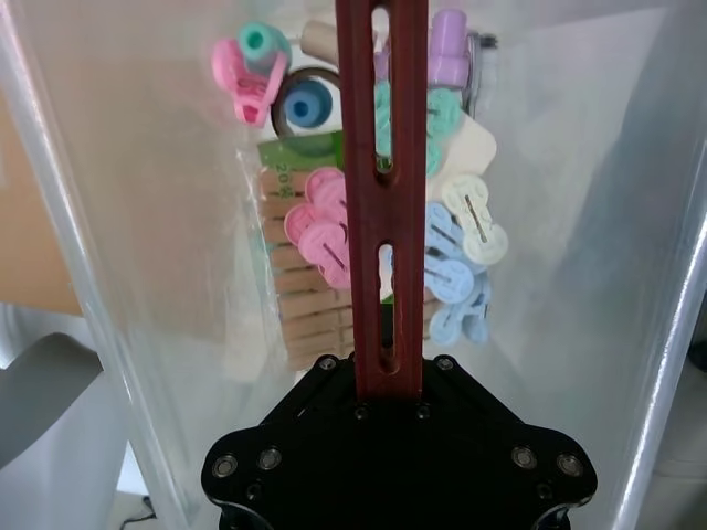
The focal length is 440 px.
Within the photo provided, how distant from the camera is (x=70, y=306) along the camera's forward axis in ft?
1.56

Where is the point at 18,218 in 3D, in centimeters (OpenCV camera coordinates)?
(-33.8, -4.8, 43.5)

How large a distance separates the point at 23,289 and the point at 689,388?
144.6cm

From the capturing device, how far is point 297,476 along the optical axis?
0.11 metres

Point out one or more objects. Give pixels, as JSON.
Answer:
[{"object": "handle", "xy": [381, 166]}, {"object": "pegs", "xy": [453, 265]}]

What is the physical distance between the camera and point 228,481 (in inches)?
4.11

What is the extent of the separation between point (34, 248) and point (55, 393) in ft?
0.51

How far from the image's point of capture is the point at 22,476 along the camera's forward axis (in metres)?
0.42

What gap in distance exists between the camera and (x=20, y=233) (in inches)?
17.43

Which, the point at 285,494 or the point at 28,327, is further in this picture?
the point at 28,327

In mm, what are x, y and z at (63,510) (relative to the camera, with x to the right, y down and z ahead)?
(-324, 276, 484)

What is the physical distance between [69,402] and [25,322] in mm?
232

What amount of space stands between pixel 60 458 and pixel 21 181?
0.29m

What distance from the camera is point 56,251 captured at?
0.45m

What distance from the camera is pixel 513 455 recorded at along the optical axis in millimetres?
110

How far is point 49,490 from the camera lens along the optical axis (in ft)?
1.49
